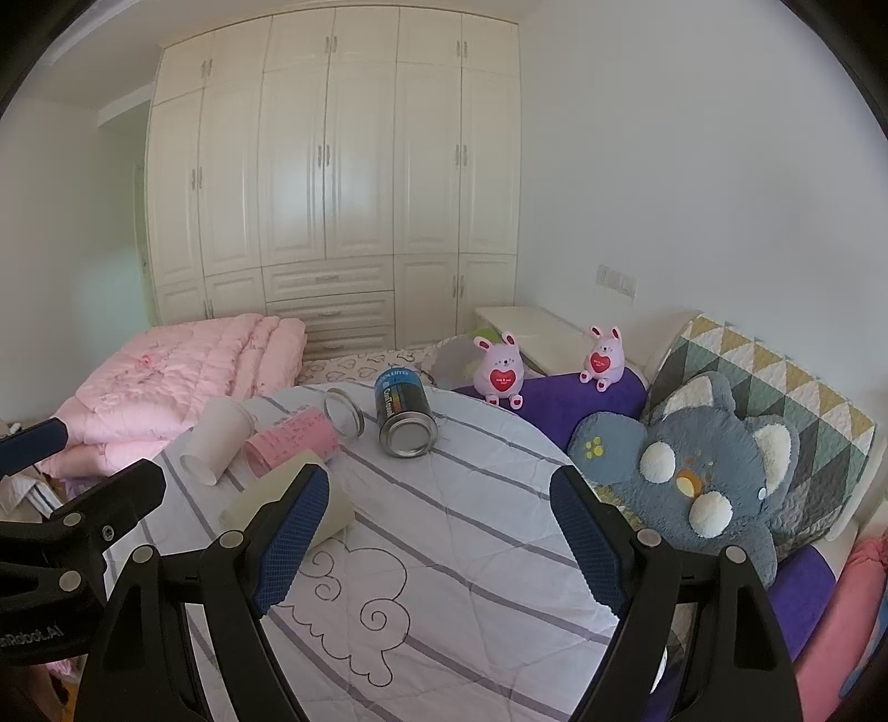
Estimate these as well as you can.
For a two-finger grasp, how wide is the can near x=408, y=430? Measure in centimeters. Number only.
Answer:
5.9
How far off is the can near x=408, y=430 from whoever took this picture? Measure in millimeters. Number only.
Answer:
360
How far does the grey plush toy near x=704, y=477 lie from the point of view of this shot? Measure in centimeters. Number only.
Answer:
50.3
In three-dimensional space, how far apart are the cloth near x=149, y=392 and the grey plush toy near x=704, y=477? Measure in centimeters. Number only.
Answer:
142.3
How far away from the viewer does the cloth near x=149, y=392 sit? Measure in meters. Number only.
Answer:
0.760
